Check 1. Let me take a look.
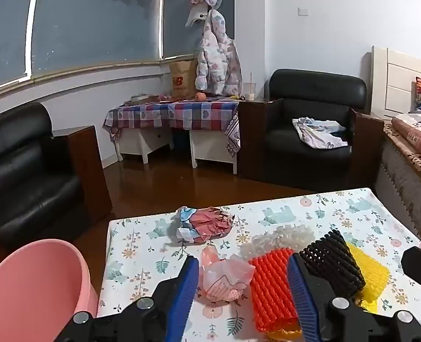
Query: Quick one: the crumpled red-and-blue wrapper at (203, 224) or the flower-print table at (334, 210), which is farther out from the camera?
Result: flower-print table
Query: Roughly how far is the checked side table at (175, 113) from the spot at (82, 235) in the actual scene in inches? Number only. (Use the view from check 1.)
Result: 41.2
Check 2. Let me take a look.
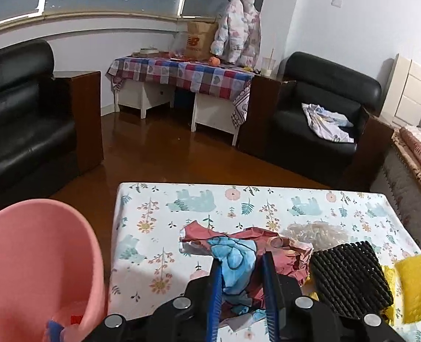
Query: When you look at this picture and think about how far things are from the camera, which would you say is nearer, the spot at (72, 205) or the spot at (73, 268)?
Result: spot at (73, 268)
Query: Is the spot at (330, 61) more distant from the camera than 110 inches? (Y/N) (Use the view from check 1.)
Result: N
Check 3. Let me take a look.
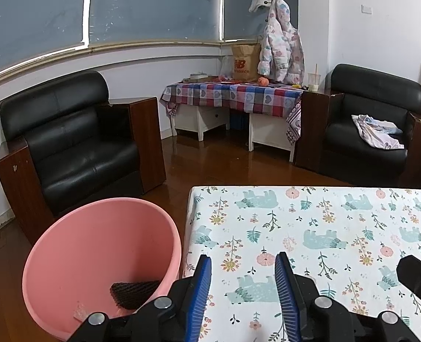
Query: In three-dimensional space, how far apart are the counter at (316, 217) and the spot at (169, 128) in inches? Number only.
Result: 82.0
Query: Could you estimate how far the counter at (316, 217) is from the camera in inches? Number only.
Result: 12.4
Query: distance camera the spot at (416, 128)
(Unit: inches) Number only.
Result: 33.1
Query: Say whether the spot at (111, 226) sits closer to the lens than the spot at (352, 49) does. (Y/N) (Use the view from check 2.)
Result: Y
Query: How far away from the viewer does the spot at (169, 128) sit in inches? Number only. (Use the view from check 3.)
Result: 88.6
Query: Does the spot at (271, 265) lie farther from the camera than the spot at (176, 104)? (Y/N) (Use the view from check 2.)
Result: N
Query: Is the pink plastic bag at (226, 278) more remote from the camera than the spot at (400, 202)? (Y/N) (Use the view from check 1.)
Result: N
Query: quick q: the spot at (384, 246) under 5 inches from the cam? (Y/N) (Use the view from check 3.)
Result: N
